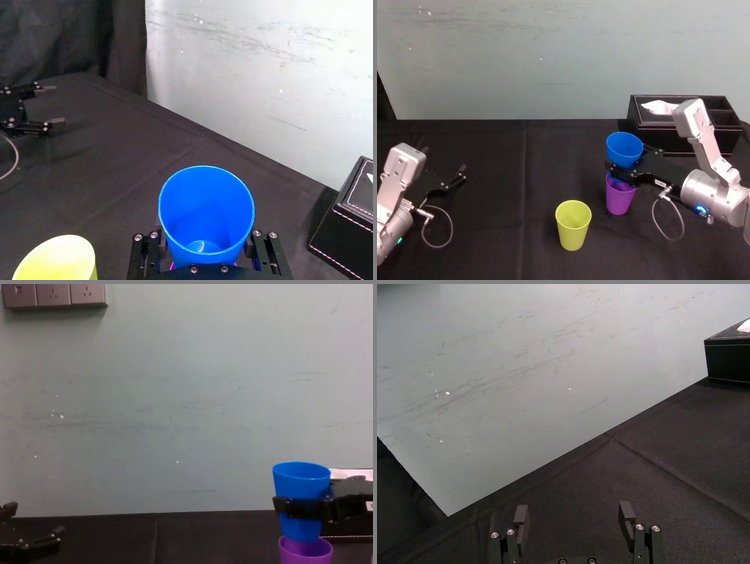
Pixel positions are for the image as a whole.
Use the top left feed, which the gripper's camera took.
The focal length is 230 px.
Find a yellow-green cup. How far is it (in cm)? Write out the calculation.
Pixel: (52, 258)
Edges: (25, 257), (95, 257)
Apparent size = 95 - 25 = 70 px
True size ~ 6.1 cm
Depth = focal length * true size / apparent size = 230 * 6.1 / 70 = 20.0 cm
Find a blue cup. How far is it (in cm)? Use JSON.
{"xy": [207, 210], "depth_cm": 18.1}
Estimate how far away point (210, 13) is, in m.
0.71
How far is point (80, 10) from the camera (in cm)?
71.4
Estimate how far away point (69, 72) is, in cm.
79.7
